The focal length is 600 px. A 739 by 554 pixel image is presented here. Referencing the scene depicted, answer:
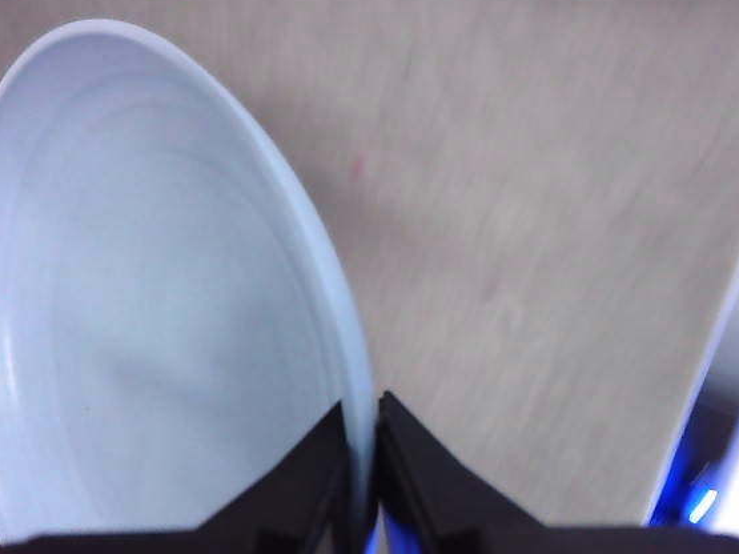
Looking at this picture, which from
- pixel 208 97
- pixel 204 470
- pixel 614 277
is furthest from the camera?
pixel 614 277

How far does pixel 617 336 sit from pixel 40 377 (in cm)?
31.8

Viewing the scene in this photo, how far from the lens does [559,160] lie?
0.414 meters

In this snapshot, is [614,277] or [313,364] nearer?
[313,364]

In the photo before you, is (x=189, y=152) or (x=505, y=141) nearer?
(x=189, y=152)

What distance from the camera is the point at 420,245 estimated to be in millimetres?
417

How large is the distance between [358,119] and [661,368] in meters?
0.268

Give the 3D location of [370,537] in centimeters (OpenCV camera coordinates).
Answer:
(0.0, 5.0, 11.4)

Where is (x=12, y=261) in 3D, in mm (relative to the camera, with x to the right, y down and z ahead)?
(-126, -5, 215)

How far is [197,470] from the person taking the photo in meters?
0.184

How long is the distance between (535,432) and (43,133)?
0.312 meters

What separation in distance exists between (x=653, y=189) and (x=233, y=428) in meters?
0.330

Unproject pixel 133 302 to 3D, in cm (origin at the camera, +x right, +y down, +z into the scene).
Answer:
(-7.6, 0.8, 19.6)

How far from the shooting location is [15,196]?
0.676ft

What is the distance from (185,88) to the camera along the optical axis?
6.13 inches

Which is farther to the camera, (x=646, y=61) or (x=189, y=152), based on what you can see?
(x=646, y=61)

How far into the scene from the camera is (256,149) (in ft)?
0.409

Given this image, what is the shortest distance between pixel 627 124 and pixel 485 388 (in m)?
0.201

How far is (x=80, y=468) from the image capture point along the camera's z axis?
208mm

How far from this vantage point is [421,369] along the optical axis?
39.7cm

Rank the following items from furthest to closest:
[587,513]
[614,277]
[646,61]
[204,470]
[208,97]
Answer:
[646,61] > [614,277] > [587,513] > [204,470] > [208,97]

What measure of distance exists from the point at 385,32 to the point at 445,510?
444 millimetres

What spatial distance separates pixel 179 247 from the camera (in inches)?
7.11
